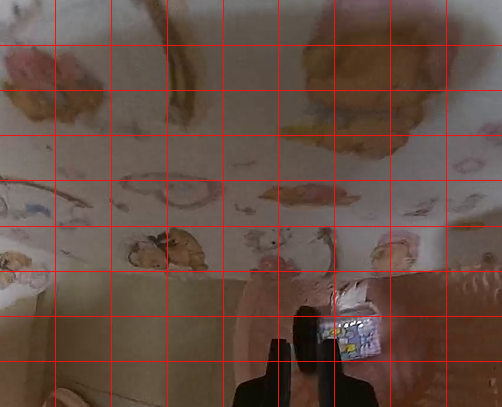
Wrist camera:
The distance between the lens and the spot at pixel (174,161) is 8.7 cm.
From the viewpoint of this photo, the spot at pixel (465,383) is 28.7 cm away.
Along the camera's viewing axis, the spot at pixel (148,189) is 10.5 cm out.
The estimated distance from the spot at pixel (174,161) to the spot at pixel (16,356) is 45.9 cm.
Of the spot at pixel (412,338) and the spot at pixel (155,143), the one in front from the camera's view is the spot at pixel (155,143).
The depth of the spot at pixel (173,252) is 15.6 cm.
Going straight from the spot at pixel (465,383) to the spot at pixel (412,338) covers 10.0 cm.
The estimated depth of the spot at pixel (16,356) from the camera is 37.7 cm.
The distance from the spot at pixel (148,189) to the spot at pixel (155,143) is 2.8 cm.
